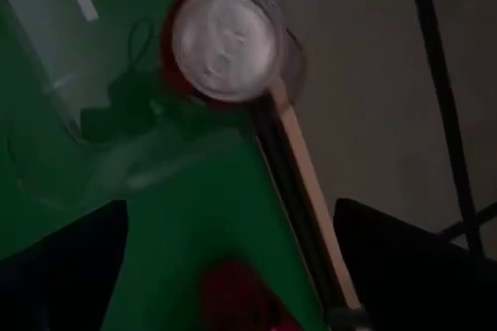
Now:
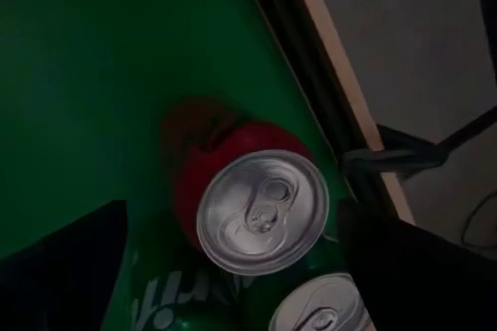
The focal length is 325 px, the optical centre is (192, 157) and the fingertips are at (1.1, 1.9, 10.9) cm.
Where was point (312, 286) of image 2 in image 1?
out of view
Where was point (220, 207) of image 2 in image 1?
out of view
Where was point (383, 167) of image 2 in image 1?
[357, 324]
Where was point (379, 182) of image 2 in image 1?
out of view
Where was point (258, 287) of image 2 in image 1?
out of view
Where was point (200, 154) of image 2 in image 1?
out of view
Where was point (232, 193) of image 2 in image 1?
out of view
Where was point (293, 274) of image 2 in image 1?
out of view
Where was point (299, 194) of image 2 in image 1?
out of view
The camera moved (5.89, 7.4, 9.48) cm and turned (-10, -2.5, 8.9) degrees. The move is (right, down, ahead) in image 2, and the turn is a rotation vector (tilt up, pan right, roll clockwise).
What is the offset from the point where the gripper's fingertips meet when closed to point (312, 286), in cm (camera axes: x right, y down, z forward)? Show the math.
Same point in image 1: out of view, so can't triangulate
Estimated depth ~ 14.1 cm
Right of the camera = (x - centre x) * depth / focal length = (312 - 192) * 14.1 / 325 = 5.2 cm
Down from the camera = (y - centre y) * depth / focal length = (286 - 157) * 14.1 / 325 = 5.6 cm
From the fingertips = (right, down, depth) - fingertips = (5.2, 5.6, 14.1) - (1.1, 1.9, 10.9) = (4.1, 3.7, 3.2) cm
Would closing now pinch that exact spot? no
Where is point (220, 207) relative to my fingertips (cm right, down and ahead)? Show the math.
Same point in image 1: out of view, so can't triangulate
Estimated depth ~ 12.4 cm
Right of the camera = (x - centre x) * depth / focal length = (220 - 192) * 12.4 / 325 = 1.1 cm
Down from the camera = (y - centre y) * depth / focal length = (207 - 157) * 12.4 / 325 = 1.9 cm
From the fingertips = (right, down, depth) - fingertips = (1.1, 1.9, 12.4) - (1.1, 1.9, 10.9) = (0.0, 0.0, 1.5) cm
Would closing now pinch that exact spot? maybe
